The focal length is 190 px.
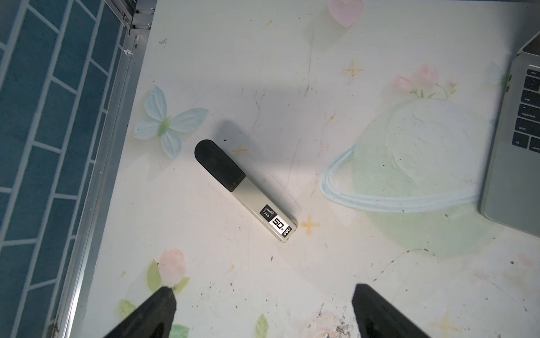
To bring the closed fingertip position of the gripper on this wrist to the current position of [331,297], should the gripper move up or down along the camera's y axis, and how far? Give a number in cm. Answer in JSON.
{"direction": "down", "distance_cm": 8.3}

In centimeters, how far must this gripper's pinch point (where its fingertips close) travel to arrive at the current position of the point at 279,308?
17.2

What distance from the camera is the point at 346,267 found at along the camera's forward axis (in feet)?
0.78

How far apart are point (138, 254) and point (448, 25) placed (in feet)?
1.77

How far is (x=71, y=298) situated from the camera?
278 mm

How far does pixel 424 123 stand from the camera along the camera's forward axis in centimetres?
25.4

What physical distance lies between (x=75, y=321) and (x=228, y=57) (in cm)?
42.3

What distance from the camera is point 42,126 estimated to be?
25.9 centimetres

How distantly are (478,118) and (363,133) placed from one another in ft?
0.48

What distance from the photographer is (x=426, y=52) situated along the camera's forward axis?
0.890ft

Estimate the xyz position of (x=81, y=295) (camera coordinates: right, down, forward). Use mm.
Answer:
(-265, 155, 273)

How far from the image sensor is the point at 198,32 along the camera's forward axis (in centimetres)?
31.4

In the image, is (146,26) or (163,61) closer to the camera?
(163,61)

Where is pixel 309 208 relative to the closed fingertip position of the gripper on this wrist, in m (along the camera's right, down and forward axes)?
(0.061, -0.017, 0.157)

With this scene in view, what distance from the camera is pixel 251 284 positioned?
243mm

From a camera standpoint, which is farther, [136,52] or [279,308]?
[136,52]

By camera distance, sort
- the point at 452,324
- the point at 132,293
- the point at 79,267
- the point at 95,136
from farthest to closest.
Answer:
the point at 95,136, the point at 79,267, the point at 132,293, the point at 452,324

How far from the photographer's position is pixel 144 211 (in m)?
0.27

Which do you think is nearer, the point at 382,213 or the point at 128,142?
the point at 382,213

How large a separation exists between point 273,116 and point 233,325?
265 millimetres

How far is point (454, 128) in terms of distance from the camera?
250 millimetres

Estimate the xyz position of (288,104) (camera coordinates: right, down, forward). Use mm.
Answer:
(37, -105, 278)

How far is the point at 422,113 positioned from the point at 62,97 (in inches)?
20.20

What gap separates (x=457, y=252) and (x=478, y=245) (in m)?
0.03

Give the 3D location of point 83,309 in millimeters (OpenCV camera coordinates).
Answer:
(-255, 168, 265)

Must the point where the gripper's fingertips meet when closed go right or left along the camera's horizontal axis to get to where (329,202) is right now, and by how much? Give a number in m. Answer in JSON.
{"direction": "right", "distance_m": 0.087}

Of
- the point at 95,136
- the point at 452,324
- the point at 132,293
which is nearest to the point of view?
the point at 452,324
